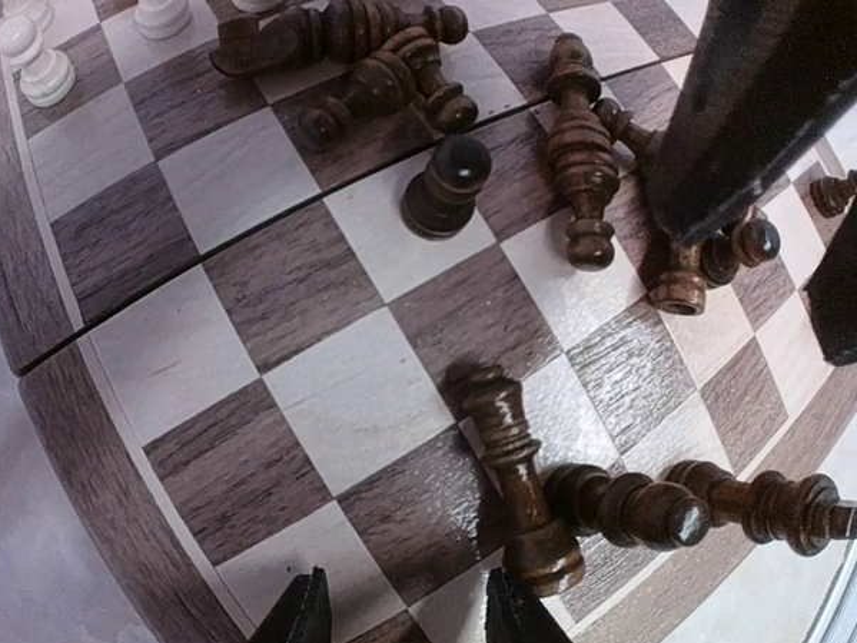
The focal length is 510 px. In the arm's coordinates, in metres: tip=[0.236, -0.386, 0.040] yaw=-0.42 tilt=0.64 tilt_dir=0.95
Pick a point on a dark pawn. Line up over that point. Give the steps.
Dark pawn: pixel (438, 199)
Where the gripper would land: (402, 585)
Gap right in the image ≈ 0.006 m
Gap up in the image ≈ 0.079 m
Image right, in the arm's axes = (cos(yaw), sin(yaw)) = (cos(-0.42), sin(-0.42)) = (0.913, -0.408)
Image up, in the arm's axes = (-sin(yaw), cos(yaw)) = (0.408, 0.913)
Move = gap right × image right + gap up × image up = 0.006 × (0.913, -0.408) + 0.079 × (0.408, 0.913) = (0.038, 0.070) m
Target = tip + move = (0.236, -0.386) + (0.038, 0.070) = (0.274, -0.316) m
Distance to move = √(0.038² + 0.070²) = 0.080 m
Lined up already (within 0.02 m)? 0.080 ≥ 0.02, so no
